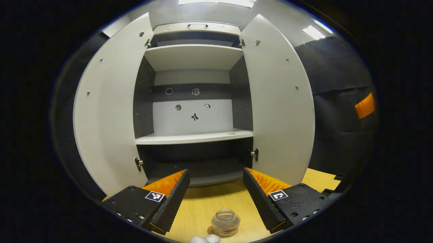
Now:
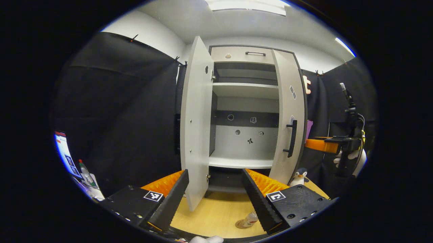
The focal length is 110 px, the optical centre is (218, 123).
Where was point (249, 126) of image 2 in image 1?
[192, 99]
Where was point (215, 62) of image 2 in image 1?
[156, 34]
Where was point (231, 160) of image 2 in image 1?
[170, 136]
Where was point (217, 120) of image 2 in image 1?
[153, 96]
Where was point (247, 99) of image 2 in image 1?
[187, 71]
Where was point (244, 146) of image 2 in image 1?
[188, 123]
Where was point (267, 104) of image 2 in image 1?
[211, 75]
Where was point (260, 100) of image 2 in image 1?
[203, 71]
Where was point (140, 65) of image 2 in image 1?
out of view
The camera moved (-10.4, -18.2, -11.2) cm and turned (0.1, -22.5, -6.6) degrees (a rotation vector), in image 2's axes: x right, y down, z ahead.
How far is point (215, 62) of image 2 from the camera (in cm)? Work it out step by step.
Same point in image 1: (156, 34)
Lens distortion: too large to triangulate
Estimated depth ≈ 48.3 cm
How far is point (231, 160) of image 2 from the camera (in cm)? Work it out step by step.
Same point in image 1: (170, 136)
Lens distortion: too large to triangulate
Estimated depth ≈ 57.7 cm
